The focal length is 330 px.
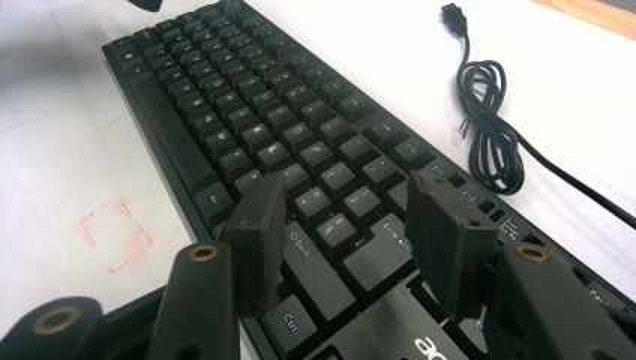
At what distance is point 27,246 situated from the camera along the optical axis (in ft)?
0.57

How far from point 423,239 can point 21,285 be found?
0.19m

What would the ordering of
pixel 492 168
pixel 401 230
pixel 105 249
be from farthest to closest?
pixel 492 168 → pixel 105 249 → pixel 401 230

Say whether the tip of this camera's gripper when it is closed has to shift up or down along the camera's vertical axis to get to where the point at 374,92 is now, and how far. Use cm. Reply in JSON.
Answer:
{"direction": "up", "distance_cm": 7.0}

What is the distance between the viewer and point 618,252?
0.520 feet

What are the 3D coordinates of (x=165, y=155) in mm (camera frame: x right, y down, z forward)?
(-88, -14, 189)

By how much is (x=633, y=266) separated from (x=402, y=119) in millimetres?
140

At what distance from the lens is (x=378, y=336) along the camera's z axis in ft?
0.40

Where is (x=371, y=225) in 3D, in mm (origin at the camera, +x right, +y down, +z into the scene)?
(25, 21, 149)

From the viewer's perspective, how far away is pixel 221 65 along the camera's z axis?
0.759 ft

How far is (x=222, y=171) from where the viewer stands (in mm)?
174

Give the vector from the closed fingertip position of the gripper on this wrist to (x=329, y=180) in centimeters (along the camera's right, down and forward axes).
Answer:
(-0.3, -0.6, 5.0)

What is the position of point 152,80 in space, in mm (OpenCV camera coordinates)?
(-116, -70, 229)

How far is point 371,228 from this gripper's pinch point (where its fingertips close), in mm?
40

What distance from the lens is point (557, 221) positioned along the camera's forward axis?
0.17 metres

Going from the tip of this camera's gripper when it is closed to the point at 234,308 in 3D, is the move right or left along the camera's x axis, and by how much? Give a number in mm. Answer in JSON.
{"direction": "left", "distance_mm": 24}

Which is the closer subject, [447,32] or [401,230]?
[401,230]

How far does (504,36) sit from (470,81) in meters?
0.10

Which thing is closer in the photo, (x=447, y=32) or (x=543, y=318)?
(x=543, y=318)

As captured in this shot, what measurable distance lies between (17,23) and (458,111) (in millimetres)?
419

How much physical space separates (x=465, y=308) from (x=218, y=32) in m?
0.26

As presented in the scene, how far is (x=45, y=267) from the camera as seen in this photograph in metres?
0.17

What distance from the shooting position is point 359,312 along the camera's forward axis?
0.13 meters

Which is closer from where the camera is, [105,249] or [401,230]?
[401,230]

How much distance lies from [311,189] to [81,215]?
13.4 centimetres

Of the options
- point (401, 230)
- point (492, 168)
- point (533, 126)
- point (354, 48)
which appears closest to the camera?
point (401, 230)

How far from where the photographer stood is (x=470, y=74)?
0.23m
